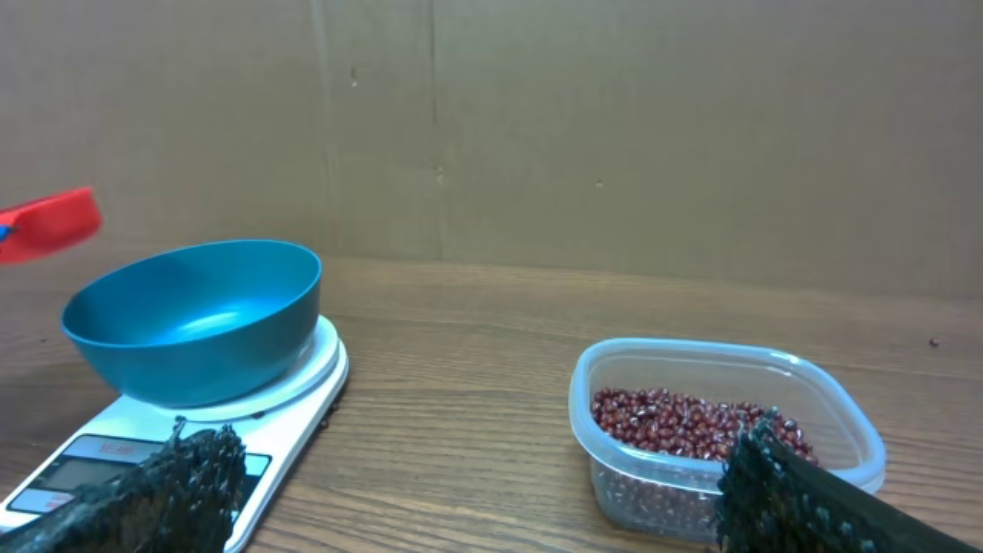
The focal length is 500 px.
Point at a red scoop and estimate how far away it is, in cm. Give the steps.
Pixel: (49, 223)
Opposite edges: (39, 200), (54, 252)
Span in pixels = √((54 - 39)² + (252 - 200)²) = 54 px
True span ≈ 3.0 cm
Depth = focal length · true span / span in pixels = 500 · 3.0 / 54 = 27.8 cm
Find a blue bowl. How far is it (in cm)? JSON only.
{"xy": [142, 327], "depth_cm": 38.5}
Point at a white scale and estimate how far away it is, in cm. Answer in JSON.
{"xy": [274, 417], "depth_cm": 34.7}
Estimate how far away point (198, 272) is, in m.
0.422
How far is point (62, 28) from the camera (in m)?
0.626
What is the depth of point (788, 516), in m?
0.077
